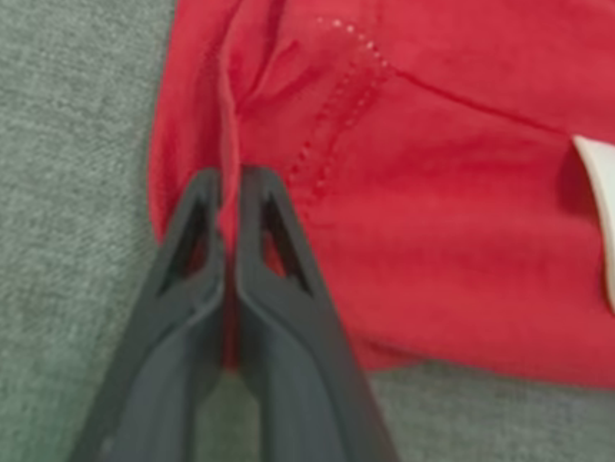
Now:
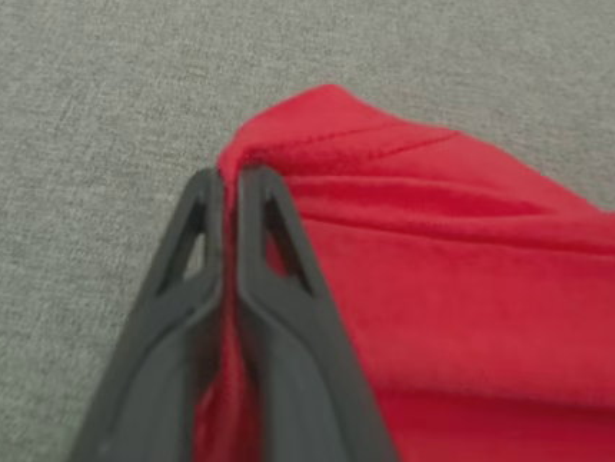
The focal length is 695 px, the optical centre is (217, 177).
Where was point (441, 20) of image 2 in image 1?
out of view
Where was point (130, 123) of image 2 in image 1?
out of view
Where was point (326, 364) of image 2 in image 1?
on the gripper
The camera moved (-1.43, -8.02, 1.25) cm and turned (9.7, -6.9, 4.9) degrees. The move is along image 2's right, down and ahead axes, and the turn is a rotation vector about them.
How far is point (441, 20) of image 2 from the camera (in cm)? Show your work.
Same point in image 1: out of view, so can't triangulate
Depth by eye ≈ 24.0 cm
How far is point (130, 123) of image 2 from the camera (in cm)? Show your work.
Same point in image 1: out of view, so can't triangulate
Depth by eye ≈ 18.5 cm
